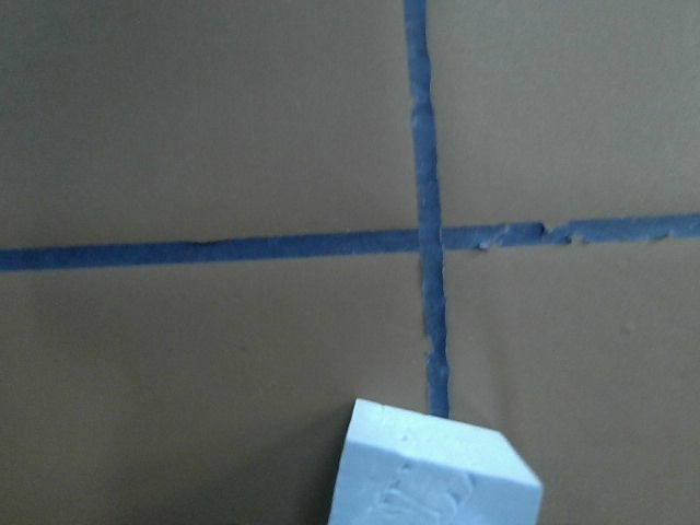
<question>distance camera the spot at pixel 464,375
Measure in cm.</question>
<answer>21.2cm.</answer>
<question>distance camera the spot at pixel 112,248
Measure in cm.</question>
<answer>22.1cm.</answer>
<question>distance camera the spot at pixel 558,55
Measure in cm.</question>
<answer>21.8cm.</answer>
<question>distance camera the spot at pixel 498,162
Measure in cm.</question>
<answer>21.7cm.</answer>
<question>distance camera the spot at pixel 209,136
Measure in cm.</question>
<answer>22.2cm.</answer>
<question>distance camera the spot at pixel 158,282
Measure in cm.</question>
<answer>21.9cm.</answer>
